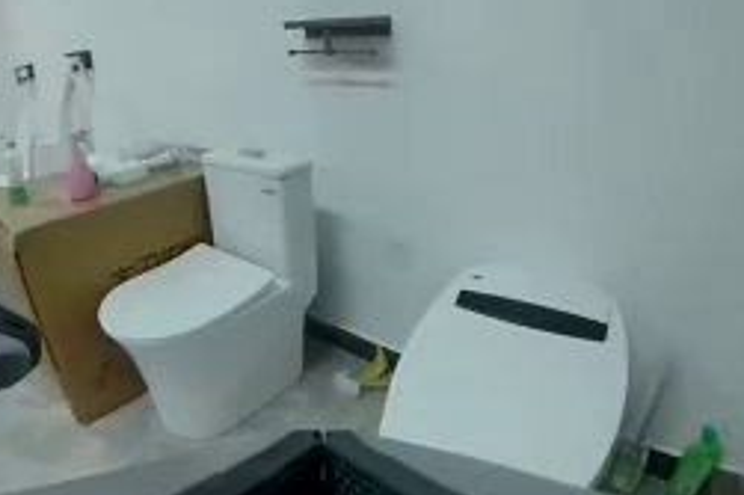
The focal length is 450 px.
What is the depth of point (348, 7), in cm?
116.4
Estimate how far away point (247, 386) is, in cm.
125.2
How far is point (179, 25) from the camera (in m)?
1.66
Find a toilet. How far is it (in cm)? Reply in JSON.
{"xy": [208, 327], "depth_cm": 106.1}
